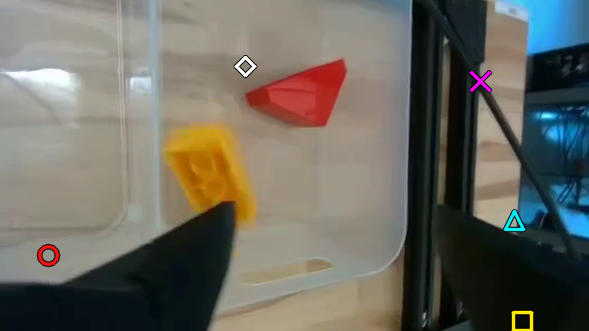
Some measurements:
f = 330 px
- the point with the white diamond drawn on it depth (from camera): 0.23 m
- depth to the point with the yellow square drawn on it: 0.07 m
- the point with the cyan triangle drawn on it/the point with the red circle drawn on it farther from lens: the point with the cyan triangle drawn on it
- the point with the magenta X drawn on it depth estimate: 0.32 m
